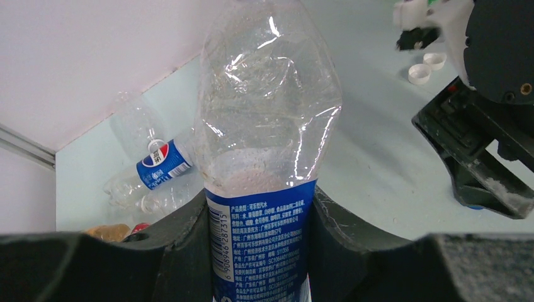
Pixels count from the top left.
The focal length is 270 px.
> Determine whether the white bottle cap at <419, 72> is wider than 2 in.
No
